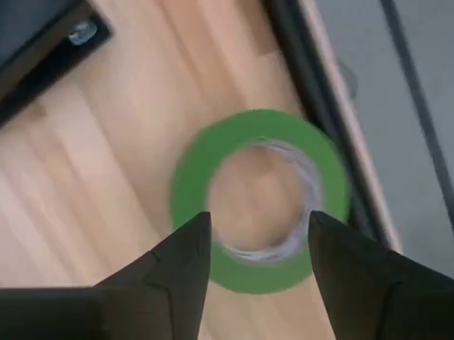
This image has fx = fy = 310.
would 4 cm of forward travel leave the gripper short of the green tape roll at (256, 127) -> yes
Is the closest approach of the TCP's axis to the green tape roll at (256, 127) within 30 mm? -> yes
